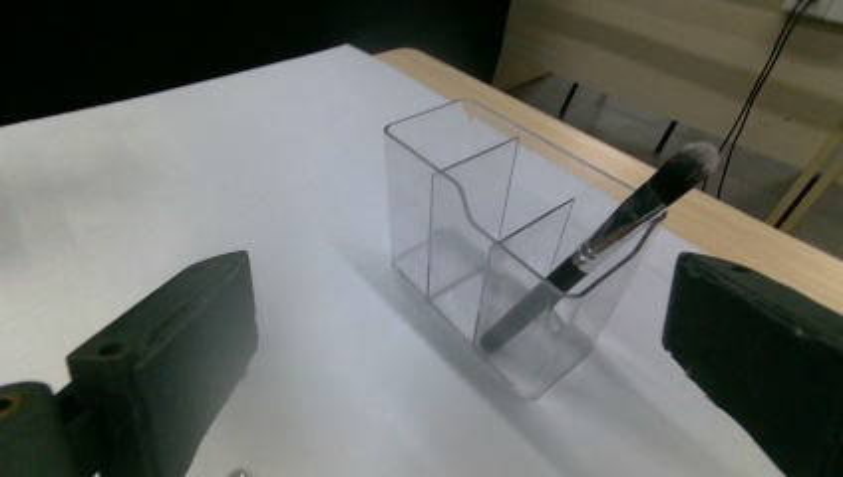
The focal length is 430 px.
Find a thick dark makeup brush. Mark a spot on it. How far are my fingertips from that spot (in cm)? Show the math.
Where the fingertips would meet: pixel (454, 263), depth ≈ 11.2 cm
Thick dark makeup brush: pixel (694, 159), depth ≈ 16.1 cm
Forward = object depth - fingertip depth = 16.1 - 11.2 = 4.9 cm
Right of the fingertips ≈ 9.4 cm
Down from the fingertips ≈ -3.6 cm
Distance = √(forward² + right² + down²) = √(4.9² + 9.4² + (-3.6)²) = 11.2 cm
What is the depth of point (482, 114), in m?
0.242
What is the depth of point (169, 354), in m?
0.059
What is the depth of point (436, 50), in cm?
113.7
